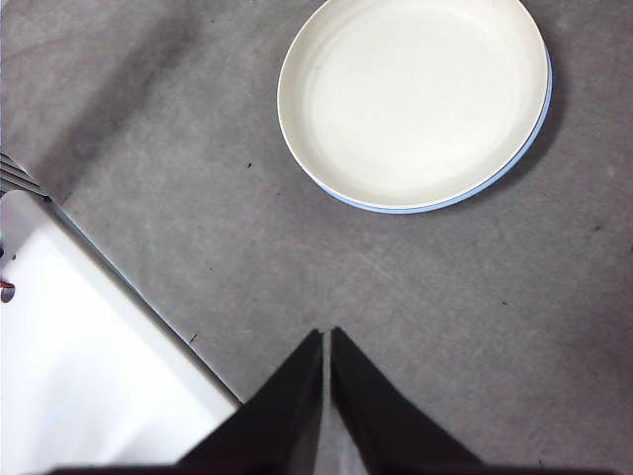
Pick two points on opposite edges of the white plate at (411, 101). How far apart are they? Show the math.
Real size ≈ 20.6 cm
Edge pixels: (278, 106), (547, 106)
Size in pixels = 547 - 278 = 269 px
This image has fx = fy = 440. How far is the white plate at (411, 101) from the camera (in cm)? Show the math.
Depth = focal length · real size / size in pixels = 440 · 20.6 / 269 = 33.7 cm
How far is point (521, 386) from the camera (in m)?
0.287
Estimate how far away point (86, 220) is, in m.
0.446
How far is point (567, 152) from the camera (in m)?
0.318
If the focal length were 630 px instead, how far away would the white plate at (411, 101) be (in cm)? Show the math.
Depth = focal length · real size / size in pixels = 630 · 20.6 / 269 = 48.2 cm
